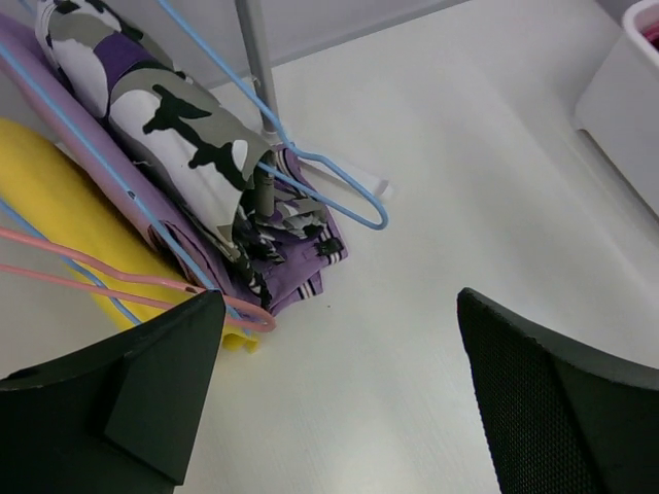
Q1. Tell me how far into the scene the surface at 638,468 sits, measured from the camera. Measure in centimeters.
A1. 6.0 cm.

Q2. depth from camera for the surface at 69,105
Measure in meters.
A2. 0.308 m.

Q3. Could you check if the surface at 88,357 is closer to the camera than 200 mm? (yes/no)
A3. Yes.

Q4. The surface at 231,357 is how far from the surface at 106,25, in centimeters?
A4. 35.7 cm.

